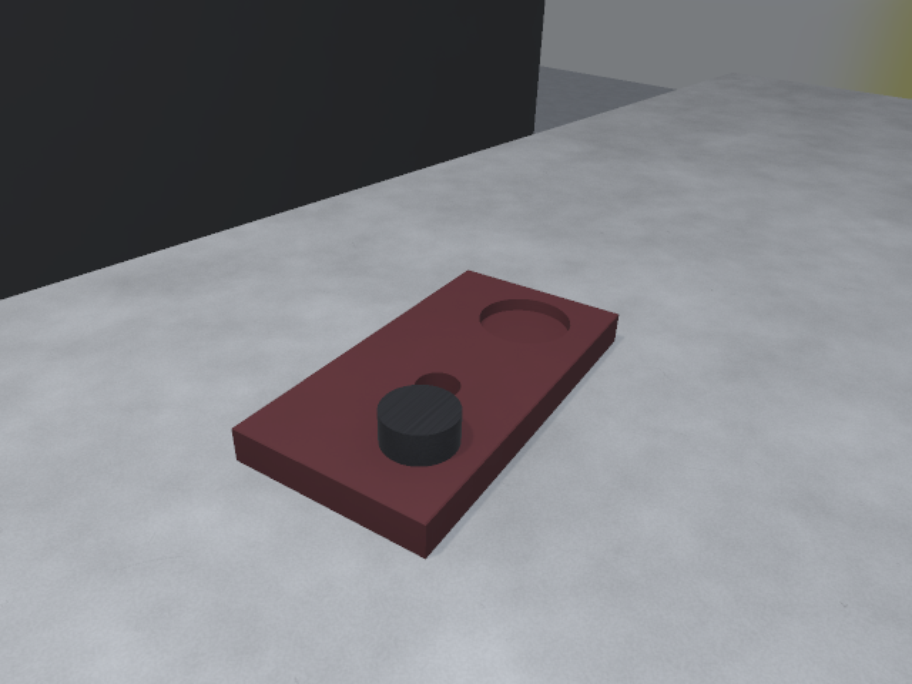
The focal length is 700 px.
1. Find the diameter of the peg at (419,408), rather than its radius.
27mm.
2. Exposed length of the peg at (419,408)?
12mm.
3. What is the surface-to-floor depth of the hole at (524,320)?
6mm.
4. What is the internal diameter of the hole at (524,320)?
39mm.
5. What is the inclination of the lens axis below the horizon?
31 degrees.
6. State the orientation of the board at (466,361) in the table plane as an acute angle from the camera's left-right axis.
58 degrees.
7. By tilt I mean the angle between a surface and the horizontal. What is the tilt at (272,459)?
90 degrees.
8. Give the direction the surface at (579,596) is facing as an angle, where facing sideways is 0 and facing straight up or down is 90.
90 degrees.
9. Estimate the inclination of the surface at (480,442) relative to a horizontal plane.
0 degrees.
